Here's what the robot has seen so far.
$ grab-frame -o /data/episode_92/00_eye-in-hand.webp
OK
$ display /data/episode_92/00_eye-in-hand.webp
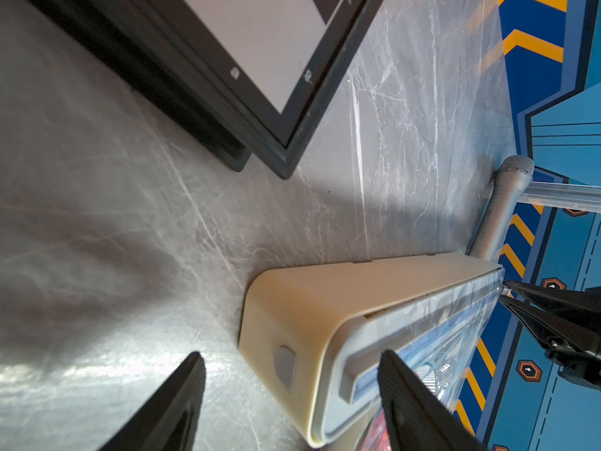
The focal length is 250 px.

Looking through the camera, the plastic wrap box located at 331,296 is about 11.6 cm away.
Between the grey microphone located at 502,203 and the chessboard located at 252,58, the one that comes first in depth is the chessboard.
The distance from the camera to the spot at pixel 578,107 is 43.9 cm.
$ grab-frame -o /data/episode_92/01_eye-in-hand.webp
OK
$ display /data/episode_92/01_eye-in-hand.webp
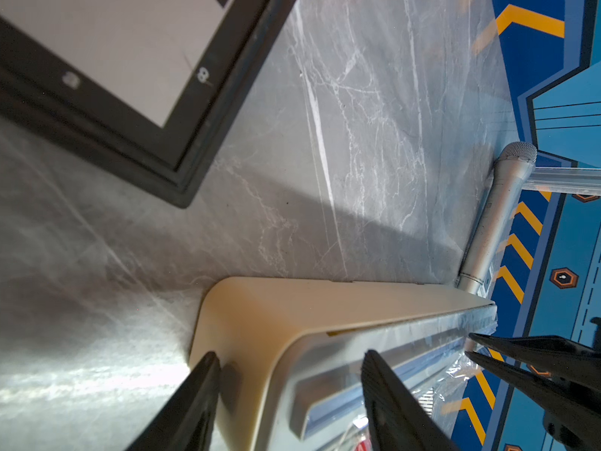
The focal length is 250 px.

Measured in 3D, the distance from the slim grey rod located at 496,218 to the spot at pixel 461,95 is 20.2 cm.
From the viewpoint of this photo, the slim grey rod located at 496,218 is 38.9 cm away.
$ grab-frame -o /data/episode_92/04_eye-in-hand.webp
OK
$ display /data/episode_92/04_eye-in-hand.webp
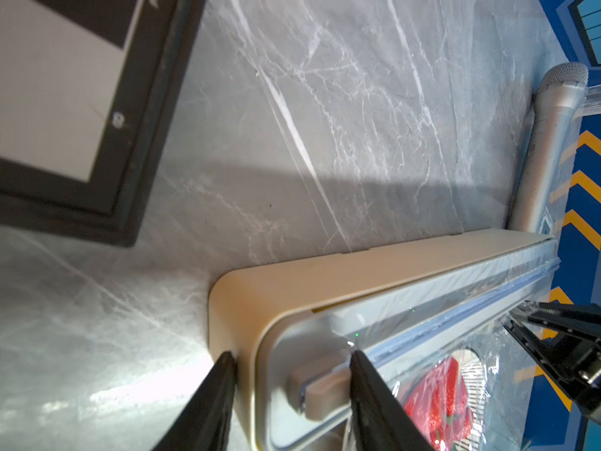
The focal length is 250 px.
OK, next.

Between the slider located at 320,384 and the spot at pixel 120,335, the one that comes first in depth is the slider located at 320,384.
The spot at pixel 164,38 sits 7.4 cm from the camera.
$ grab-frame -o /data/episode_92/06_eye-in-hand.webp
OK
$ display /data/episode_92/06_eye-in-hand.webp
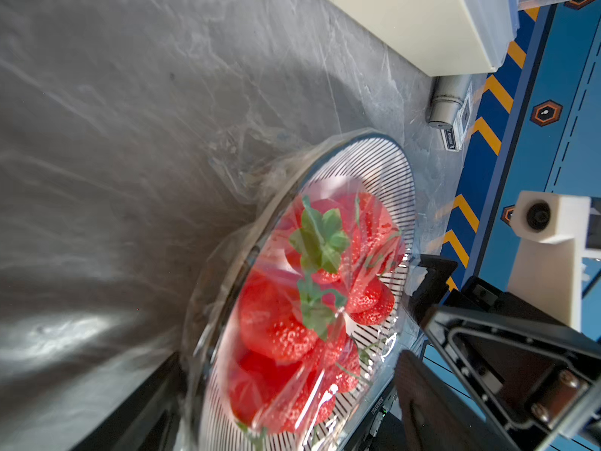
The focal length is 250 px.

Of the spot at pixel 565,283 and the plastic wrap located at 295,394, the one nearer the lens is the plastic wrap located at 295,394.
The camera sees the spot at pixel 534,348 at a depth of 13.7 cm.
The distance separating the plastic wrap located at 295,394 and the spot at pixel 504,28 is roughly 25.5 cm.
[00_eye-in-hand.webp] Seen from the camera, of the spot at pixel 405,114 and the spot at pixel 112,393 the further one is the spot at pixel 405,114.
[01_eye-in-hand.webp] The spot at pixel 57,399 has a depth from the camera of 9.0 cm.
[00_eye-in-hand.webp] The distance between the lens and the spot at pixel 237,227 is 12.4 cm.
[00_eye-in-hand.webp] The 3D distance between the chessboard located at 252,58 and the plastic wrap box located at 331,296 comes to 9.2 cm.
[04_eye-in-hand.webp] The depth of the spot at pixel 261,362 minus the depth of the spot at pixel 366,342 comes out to -2.8 cm.
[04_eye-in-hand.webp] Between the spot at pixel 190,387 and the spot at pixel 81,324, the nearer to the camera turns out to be the spot at pixel 81,324.
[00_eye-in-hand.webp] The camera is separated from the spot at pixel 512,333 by 65.6 cm.
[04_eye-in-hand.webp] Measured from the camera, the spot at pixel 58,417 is 10.1 cm away.
